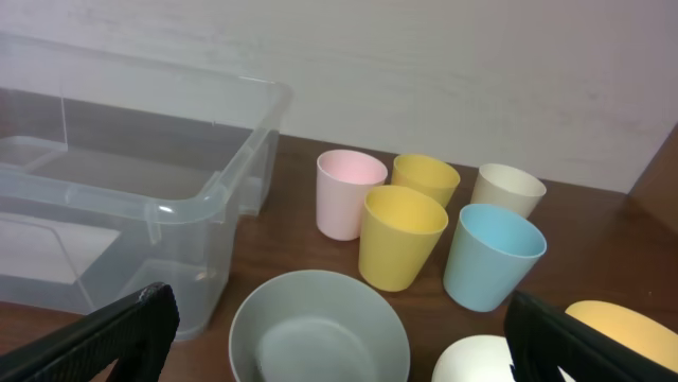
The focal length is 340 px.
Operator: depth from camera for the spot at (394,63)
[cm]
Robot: 55.0cm
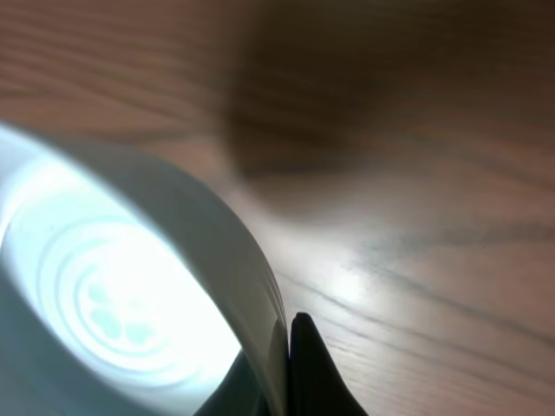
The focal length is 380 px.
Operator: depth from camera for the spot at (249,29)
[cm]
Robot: 16.7cm
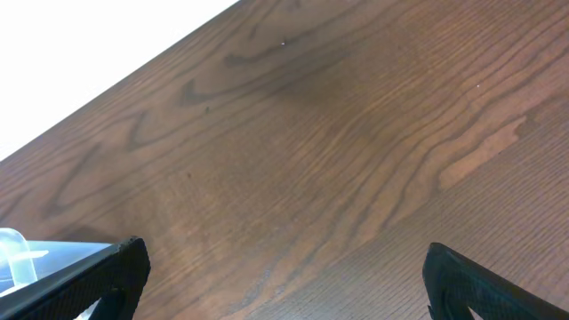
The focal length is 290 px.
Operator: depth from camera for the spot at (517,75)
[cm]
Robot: 32.0cm
